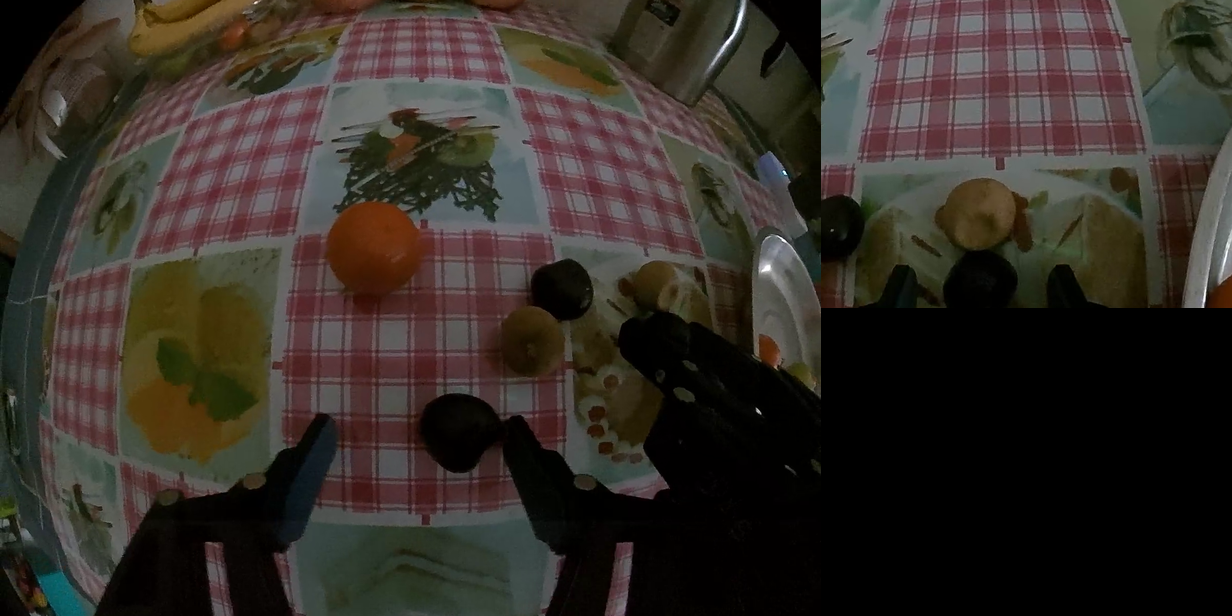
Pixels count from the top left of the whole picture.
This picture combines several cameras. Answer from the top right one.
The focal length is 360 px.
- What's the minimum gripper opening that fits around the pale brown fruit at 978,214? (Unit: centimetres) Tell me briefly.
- Maybe 2.5 centimeters.
